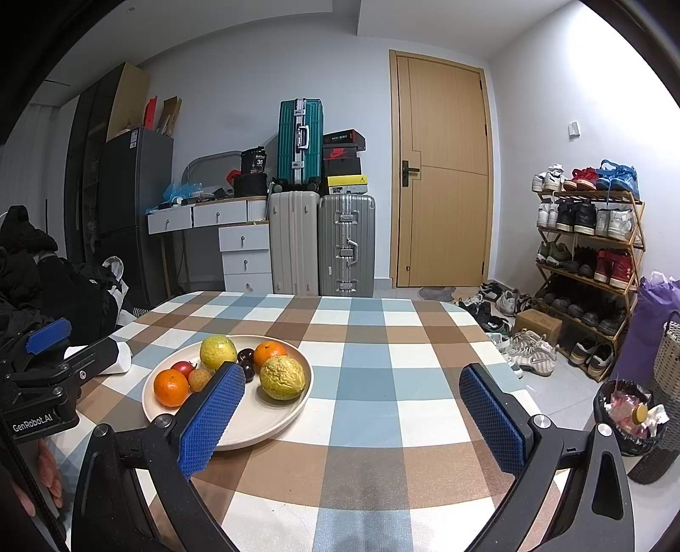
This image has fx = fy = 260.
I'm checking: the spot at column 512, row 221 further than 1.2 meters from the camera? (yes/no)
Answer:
yes
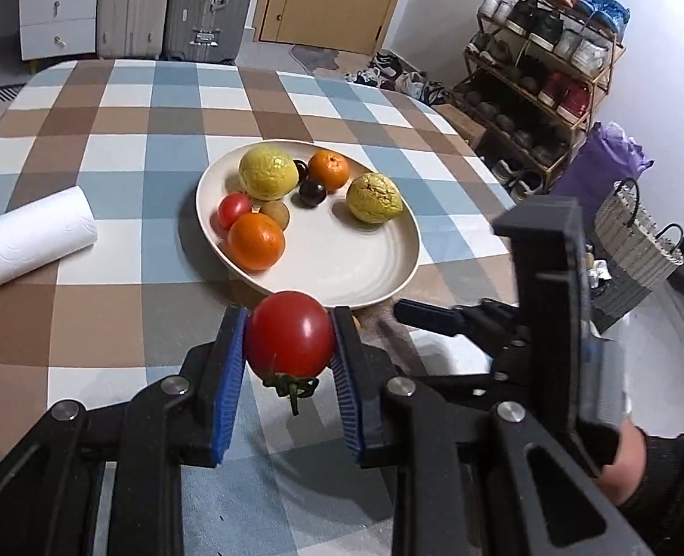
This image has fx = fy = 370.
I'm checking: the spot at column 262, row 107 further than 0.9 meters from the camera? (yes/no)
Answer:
no
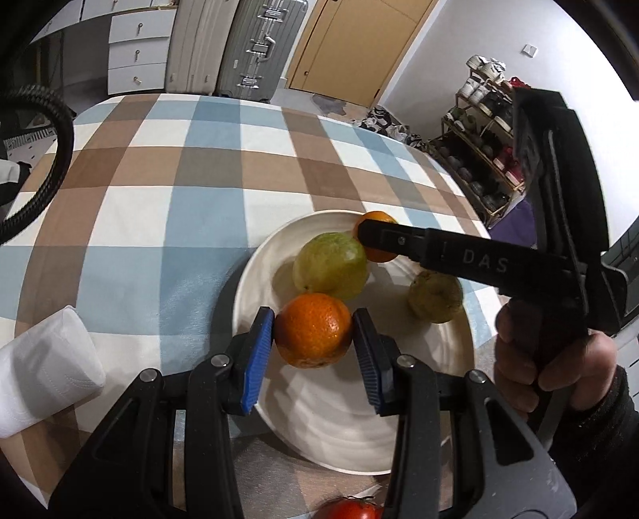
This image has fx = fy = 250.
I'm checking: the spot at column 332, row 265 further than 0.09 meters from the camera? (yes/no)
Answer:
yes
